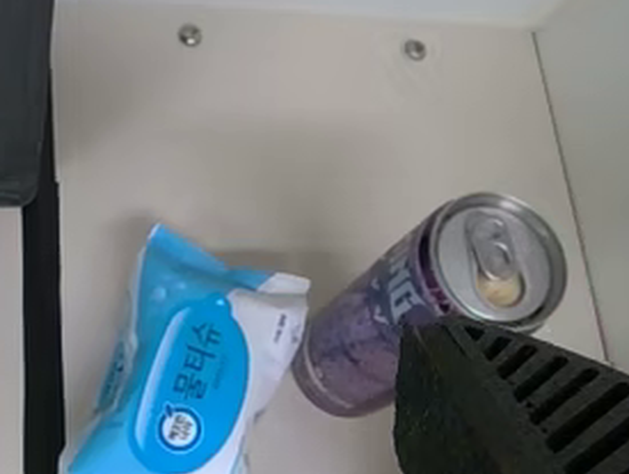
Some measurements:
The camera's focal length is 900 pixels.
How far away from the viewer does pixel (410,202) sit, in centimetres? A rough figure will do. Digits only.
53
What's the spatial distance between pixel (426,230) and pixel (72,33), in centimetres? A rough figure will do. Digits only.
26
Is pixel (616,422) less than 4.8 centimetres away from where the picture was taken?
no
